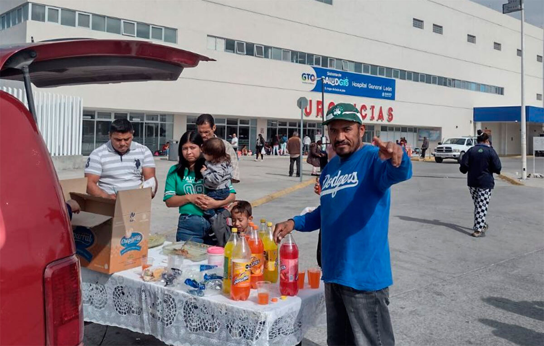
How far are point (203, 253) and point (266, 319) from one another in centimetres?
129

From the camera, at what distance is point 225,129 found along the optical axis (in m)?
32.5

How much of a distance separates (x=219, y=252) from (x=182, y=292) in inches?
23.3

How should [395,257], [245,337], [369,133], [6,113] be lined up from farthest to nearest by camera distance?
[369,133], [395,257], [245,337], [6,113]

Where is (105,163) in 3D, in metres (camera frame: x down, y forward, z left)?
(-0.09, 4.37, 1.55)

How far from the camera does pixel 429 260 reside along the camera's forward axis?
6.75 meters

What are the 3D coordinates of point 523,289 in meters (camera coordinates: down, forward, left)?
(1.36, 5.50, -2.96)

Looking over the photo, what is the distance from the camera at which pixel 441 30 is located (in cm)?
4491

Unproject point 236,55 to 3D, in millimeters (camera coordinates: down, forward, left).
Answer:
(-7787, 30922, 2346)

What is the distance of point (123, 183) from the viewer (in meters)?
4.45

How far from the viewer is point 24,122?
174 centimetres

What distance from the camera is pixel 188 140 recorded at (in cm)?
434

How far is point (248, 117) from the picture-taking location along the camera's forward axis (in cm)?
3309

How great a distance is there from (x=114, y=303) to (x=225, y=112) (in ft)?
91.6

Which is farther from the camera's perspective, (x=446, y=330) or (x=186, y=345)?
(x=446, y=330)

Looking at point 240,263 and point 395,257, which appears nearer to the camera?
point 240,263

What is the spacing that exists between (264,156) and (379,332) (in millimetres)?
31306

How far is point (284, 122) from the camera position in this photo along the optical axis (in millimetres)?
36000

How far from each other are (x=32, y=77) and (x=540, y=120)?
52.8m

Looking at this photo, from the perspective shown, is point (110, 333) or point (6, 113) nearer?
point (6, 113)

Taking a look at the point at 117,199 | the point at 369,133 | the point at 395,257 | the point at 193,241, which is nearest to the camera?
the point at 117,199

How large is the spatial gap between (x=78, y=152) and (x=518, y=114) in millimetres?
39665

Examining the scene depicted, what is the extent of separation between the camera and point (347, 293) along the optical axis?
2.68m
